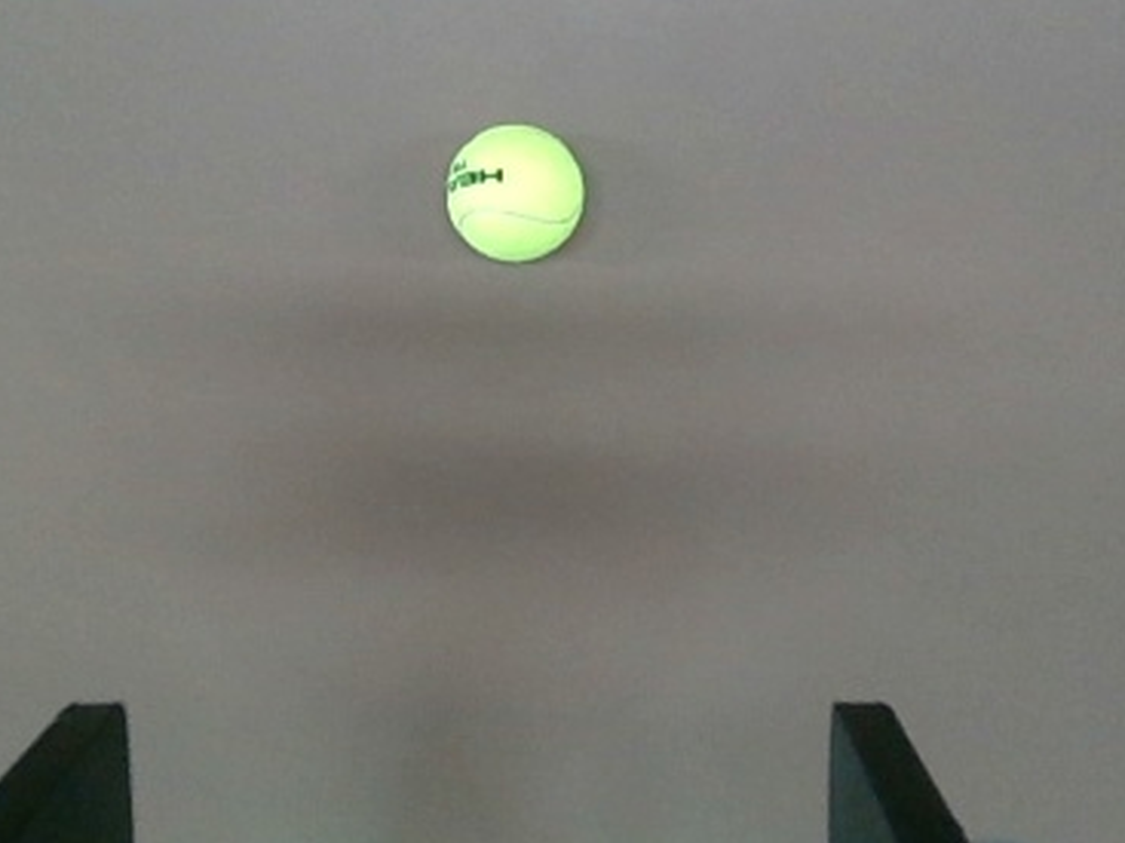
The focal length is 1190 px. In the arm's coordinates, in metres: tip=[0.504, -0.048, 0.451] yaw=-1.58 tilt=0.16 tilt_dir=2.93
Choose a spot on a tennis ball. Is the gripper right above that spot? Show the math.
Tennis ball: at (510, 182)
Where the gripper would land: (562, 197)
Offset right in the image ≈ -0.024 m
Offset up in the image ≈ 0.009 m
Image right, in the arm's axes = (cos(yaw), sin(yaw)) = (cos(-1.58), sin(-1.58)) = (-0.009, -1.000)
Image up, in the arm's axes = (-sin(yaw), cos(yaw)) = (1.000, -0.009)
Move = offset right * image right + offset up * image up = -0.024 * (-0.009, -1.000) + 0.009 * (1.000, -0.009) = (0.009, 0.024) m
New position = tip + move = (0.504, -0.048) + (0.009, 0.024) = (0.513, -0.024) m
Length of the move = sqrt(0.009^2 + 0.024^2) = 0.026 m
Lined up (within 0.02 m)? 0.026 >= 0.02, so no
